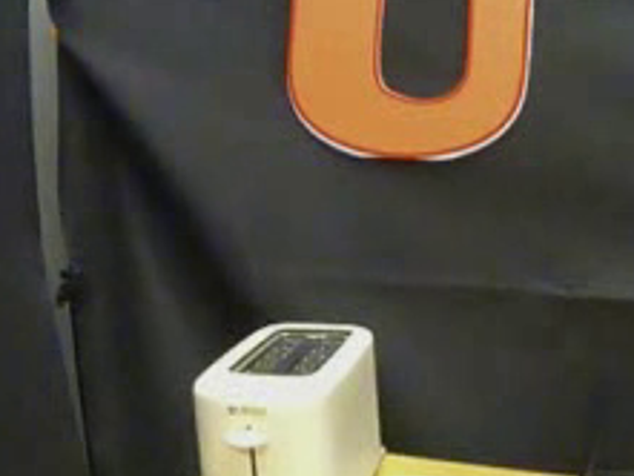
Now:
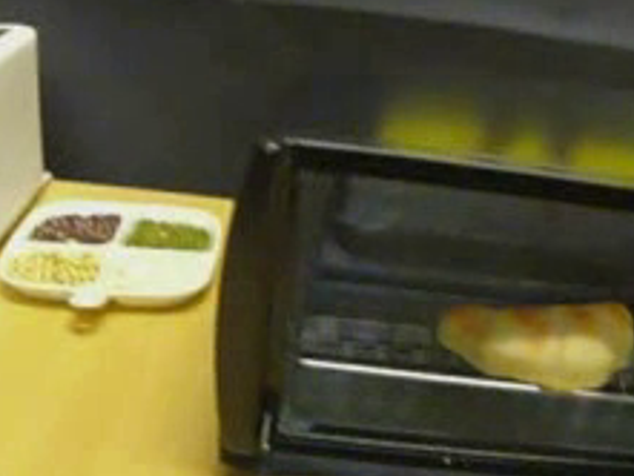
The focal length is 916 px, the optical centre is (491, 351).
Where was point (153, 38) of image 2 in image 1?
[466, 329]
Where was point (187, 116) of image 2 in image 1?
[499, 399]
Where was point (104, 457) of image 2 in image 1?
out of view
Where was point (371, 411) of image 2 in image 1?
out of view
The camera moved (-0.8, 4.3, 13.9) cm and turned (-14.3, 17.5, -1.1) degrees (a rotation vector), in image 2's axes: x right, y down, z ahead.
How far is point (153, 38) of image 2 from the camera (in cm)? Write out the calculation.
Same point in image 1: (466, 329)
Lens distortion: too large to triangulate
Depth: about 71.0 cm
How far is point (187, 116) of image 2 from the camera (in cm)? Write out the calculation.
Same point in image 1: (499, 399)
Lens distortion: too large to triangulate
Depth: about 75.1 cm
